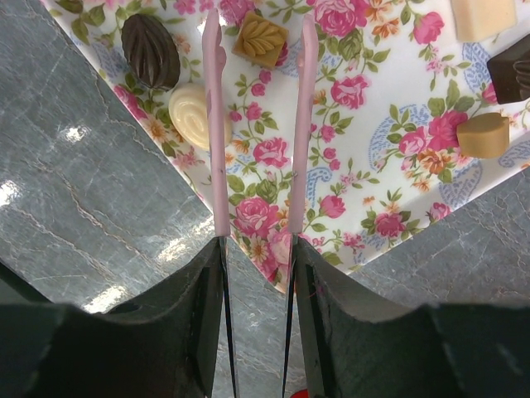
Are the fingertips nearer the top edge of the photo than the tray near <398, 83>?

no

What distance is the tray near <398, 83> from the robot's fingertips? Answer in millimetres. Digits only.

115

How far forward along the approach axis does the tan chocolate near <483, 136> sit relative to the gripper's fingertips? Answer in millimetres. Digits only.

50

